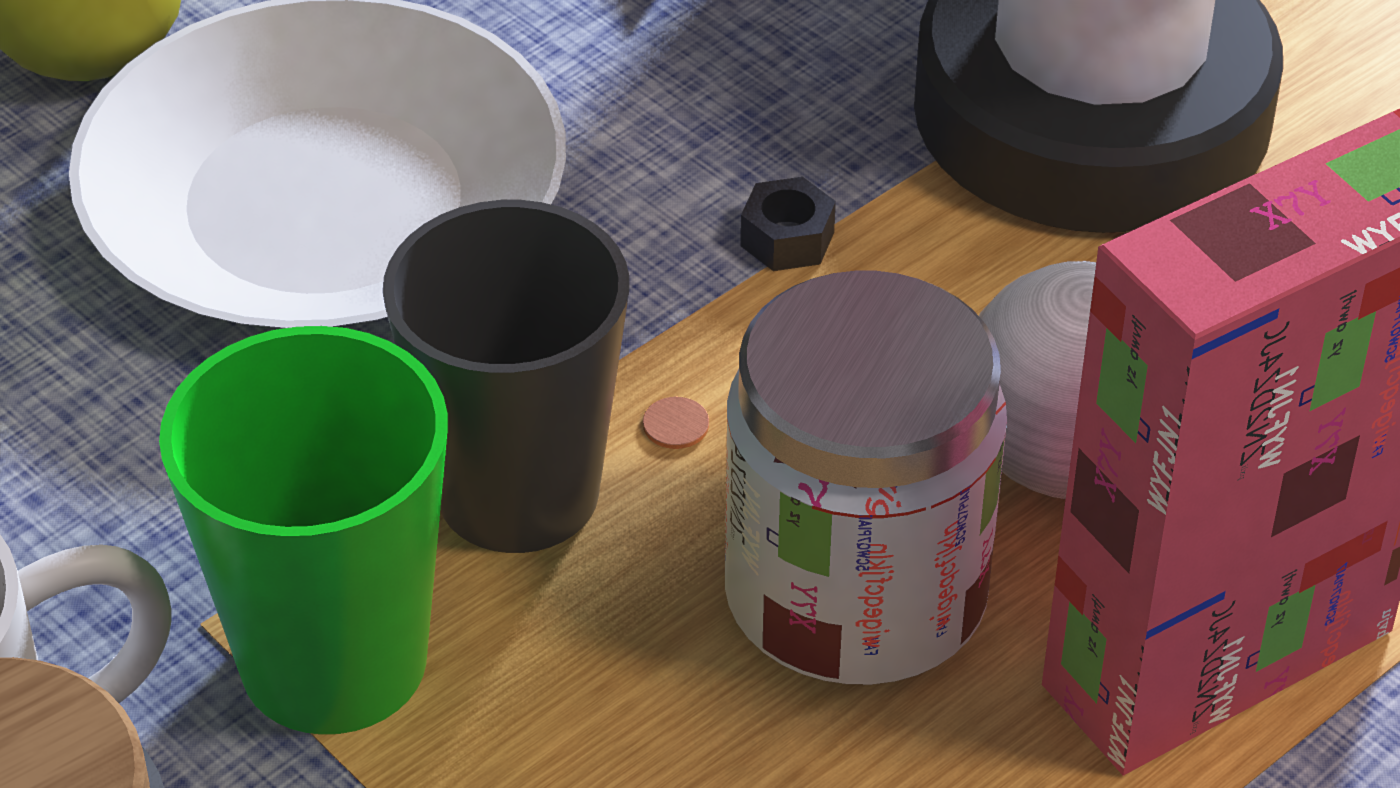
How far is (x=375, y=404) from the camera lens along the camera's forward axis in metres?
0.83

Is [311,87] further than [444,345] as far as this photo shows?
Yes

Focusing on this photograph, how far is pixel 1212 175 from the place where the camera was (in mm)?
972

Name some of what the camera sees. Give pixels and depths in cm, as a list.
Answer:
- plate [305,153]: 100.1 cm
- coin [676,422]: 92.4 cm

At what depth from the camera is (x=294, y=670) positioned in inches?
32.41

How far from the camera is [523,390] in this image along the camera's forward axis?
0.83m

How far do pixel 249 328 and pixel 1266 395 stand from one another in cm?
33.6

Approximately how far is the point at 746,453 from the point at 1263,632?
0.14 meters

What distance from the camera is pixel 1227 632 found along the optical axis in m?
0.82

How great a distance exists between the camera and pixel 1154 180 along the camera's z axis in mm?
963

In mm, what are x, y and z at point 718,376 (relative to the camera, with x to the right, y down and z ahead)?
(5, -5, 939)

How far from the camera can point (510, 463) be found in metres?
0.86

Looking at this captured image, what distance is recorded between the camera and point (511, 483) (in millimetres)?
865

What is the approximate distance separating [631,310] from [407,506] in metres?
0.19

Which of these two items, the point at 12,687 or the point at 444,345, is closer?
the point at 12,687

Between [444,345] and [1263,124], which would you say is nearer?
[444,345]

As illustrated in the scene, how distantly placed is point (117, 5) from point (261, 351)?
0.22 metres

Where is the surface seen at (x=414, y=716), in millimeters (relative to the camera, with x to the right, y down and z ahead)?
(-76, 86, 852)
